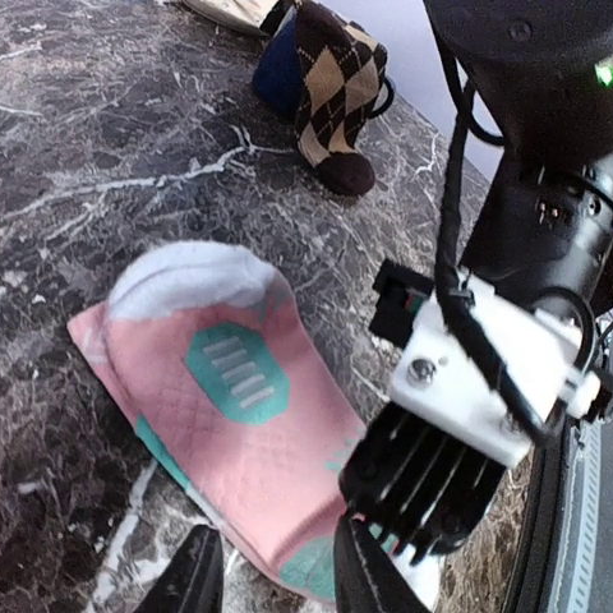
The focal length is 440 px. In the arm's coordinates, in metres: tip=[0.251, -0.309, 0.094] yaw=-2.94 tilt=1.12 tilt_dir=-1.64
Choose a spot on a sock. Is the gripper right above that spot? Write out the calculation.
Sock: at (344, 63)
Spot straight below the gripper: (172, 554)
Offset right in the image ≈ 0.065 m
Offset up in the image ≈ 0.317 m
Image right, in the arm's axes = (cos(yaw), sin(yaw)) = (cos(-2.94), sin(-2.94)) = (-0.980, -0.200)
Image up, in the arm's axes = (-sin(yaw), cos(yaw)) = (0.200, -0.980)
Move = offset right · image right + offset up · image up = 0.065 · (-0.980, -0.200) + 0.317 · (0.200, -0.980) = (0.000, -0.324) m
Target = tip + move = (0.251, -0.309) + (0.000, -0.324) = (0.251, -0.633) m
Distance to move = √(0.000² + (-0.324)²) = 0.324 m
Lined up (within 0.02 m)? 0.324 ≥ 0.02, so no
